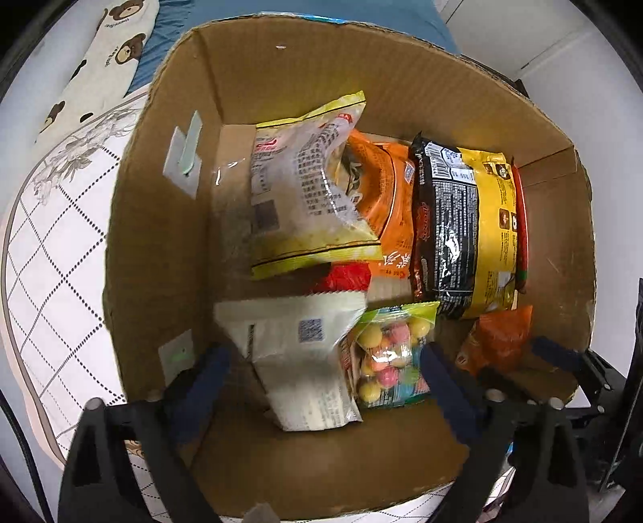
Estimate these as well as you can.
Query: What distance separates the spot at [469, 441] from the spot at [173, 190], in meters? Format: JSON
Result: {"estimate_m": 0.168}
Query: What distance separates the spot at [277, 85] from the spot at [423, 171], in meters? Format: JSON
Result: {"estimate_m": 0.124}
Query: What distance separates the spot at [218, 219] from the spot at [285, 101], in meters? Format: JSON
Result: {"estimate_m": 0.098}
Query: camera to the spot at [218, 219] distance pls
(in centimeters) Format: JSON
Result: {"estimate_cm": 16.6}
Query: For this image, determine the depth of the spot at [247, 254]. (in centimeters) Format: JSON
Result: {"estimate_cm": 17.0}
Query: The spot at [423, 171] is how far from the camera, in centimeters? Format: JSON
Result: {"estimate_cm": 17.0}
